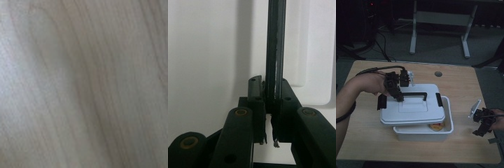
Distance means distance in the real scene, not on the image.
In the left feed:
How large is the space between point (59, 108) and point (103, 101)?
0.022 metres

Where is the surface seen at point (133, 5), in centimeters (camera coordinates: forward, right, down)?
(14.4, 2.2, -3.6)

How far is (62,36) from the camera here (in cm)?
14.6

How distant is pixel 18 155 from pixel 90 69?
0.056 meters

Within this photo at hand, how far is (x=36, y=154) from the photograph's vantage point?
16.0 cm

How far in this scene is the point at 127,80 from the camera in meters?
0.153

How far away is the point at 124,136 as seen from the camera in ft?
0.525

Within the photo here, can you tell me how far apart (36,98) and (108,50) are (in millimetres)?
41

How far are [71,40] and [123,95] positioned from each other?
0.036m

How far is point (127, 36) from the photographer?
0.485 feet

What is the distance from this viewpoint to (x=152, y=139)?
6.36 inches

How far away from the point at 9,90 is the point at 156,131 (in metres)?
0.075

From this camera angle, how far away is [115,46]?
0.149 metres

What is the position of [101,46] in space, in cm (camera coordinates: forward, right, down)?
(14.8, 0.8, -1.7)

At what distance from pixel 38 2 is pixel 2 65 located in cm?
3.4

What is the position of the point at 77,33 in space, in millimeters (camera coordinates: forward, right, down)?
(146, -3, -23)

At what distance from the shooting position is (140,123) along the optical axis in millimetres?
159

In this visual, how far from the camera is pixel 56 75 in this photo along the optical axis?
15.1cm
